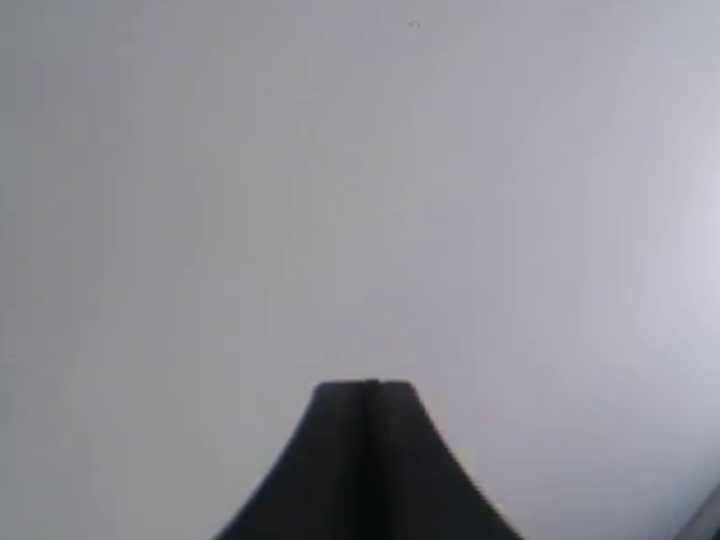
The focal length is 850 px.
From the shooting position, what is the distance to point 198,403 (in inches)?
26.69

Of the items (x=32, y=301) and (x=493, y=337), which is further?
(x=493, y=337)

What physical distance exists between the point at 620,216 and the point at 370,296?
0.256 meters

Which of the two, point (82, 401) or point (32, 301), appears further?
point (82, 401)

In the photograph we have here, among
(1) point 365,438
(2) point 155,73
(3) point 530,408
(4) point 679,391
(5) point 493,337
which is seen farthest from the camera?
(4) point 679,391

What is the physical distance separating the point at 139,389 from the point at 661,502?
79.1 centimetres

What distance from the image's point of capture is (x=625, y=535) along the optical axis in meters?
1.160

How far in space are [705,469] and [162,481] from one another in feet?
2.534

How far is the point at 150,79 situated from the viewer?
51.2 cm

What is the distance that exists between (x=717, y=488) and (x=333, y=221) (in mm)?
829

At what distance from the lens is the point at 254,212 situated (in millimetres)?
600

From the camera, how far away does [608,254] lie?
0.809 meters

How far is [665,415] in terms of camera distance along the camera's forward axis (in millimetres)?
1033

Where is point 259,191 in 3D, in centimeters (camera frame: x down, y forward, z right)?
(-5.5, 59.3, -7.0)

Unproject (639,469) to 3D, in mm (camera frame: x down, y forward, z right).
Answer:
(244, 1076, 344)

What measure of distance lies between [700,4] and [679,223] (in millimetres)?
230

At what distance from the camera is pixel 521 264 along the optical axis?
761mm

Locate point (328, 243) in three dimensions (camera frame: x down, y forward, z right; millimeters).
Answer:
(-20, 646, -24)

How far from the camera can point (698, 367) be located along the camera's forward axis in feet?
3.288

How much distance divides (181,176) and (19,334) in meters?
0.148

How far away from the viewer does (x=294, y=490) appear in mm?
87

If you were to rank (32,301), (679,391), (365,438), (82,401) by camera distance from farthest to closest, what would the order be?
(679,391), (82,401), (32,301), (365,438)

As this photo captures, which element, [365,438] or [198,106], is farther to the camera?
[198,106]
